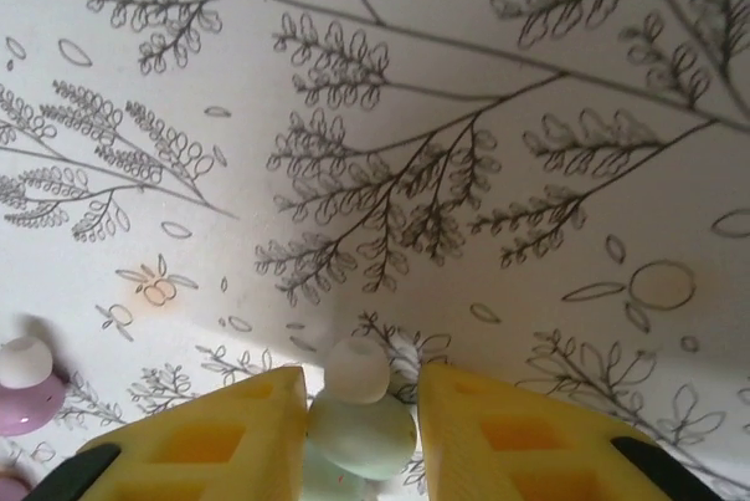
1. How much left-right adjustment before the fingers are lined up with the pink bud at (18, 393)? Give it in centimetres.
8.3 centimeters left
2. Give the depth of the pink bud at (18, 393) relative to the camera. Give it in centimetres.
Around 11.6 centimeters
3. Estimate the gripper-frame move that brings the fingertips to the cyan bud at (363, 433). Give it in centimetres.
0.0 centimeters right, 0.6 centimeters down, 0.5 centimeters back
